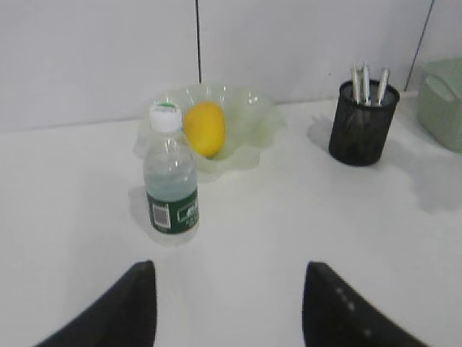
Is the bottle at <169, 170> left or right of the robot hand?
left
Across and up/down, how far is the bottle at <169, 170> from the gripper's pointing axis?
left: 58 mm / down: 64 mm
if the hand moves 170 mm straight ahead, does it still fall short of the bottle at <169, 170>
yes
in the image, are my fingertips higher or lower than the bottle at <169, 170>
lower
